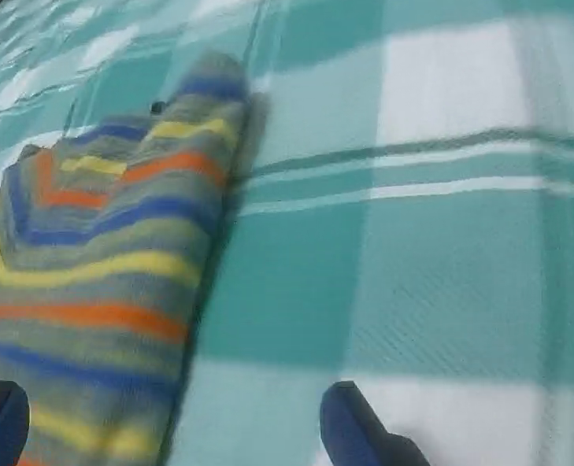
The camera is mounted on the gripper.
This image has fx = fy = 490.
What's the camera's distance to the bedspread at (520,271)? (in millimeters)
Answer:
The depth of the bedspread at (520,271) is 142 millimeters.
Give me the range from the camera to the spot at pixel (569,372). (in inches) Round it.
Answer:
From the lens, the spot at pixel (569,372) is about 5 inches away.
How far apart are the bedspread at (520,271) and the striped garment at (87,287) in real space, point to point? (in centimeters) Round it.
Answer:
The bedspread at (520,271) and the striped garment at (87,287) are 18 centimeters apart.
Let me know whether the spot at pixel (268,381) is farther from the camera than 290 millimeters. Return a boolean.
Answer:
false
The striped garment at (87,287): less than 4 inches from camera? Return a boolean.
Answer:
false
